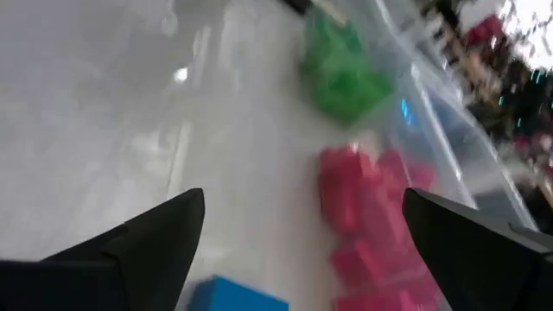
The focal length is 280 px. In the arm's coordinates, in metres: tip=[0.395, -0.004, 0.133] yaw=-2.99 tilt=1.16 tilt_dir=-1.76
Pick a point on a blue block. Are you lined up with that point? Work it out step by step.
Blue block: at (219, 295)
Spot straight below the gripper: (170, 279)
Offset right in the image: about 0.023 m
Offset up in the image: about -0.012 m
Image right, in the arm's axes = (cos(yaw), sin(yaw)) = (cos(-2.99), sin(-2.99)) = (-0.989, -0.151)
Image up, in the arm's axes = (-sin(yaw), cos(yaw)) = (0.151, -0.989)
Move = offset right * image right + offset up * image up = 0.023 * (-0.989, -0.151) + (-0.012) * (0.151, -0.989) = (-0.025, 0.008) m
New position = tip + move = (0.395, -0.004) + (-0.025, 0.008) = (0.370, 0.004) m
Length of the move = sqrt((-0.025)^2 + 0.008^2) = 0.026 m
Lined up (within 0.02 m)? 0.026 >= 0.02, so no
